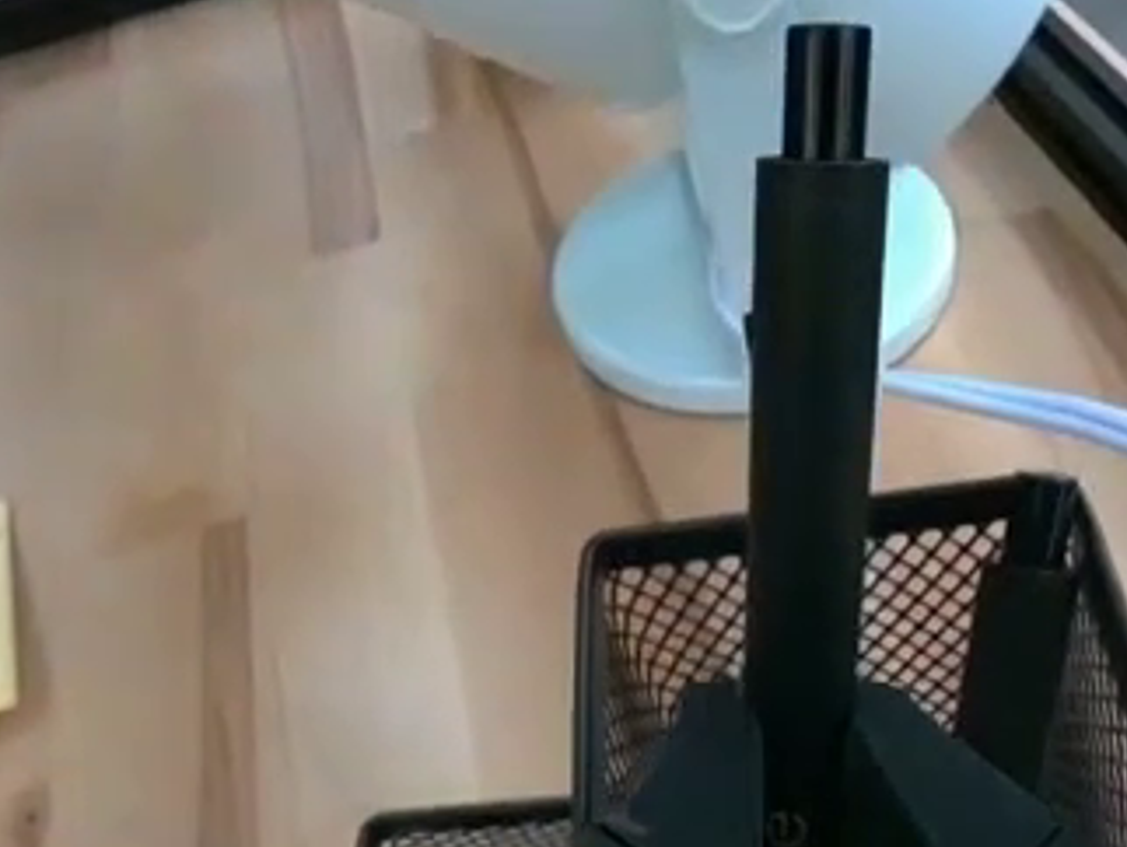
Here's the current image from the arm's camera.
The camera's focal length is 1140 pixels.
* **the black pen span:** 6.2 centimeters
